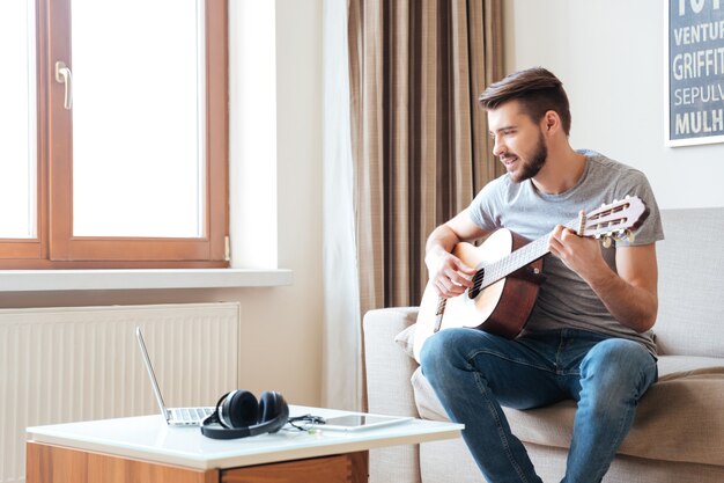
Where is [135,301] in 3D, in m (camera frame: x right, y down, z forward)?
(-0.66, 0.18, 3.03)

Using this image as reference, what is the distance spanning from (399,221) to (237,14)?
0.87 metres

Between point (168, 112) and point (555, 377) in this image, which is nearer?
point (555, 377)

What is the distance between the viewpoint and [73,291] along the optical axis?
2.92 meters

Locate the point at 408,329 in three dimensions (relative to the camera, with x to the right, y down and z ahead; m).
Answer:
(0.12, 0.23, 2.67)

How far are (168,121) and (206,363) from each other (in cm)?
81

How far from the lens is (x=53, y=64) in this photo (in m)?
3.02

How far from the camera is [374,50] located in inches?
132

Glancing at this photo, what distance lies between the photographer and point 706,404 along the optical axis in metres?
2.04

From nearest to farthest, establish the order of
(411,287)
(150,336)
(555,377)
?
(555,377) < (150,336) < (411,287)

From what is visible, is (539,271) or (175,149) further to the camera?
(175,149)

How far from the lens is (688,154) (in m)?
3.29

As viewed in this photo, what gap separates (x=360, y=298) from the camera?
3318 millimetres

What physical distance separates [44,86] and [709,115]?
2.01 meters

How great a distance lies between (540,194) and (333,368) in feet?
3.89

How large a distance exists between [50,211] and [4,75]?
1.33 ft

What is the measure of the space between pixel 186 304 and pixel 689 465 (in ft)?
5.09

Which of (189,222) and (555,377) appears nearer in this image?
(555,377)

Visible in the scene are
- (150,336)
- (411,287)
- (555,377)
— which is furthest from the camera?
(411,287)

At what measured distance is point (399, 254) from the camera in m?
3.41

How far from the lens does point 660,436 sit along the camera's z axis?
2.09m

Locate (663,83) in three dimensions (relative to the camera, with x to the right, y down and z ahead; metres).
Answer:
(0.98, -0.51, 3.37)

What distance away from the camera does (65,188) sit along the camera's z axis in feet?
9.93
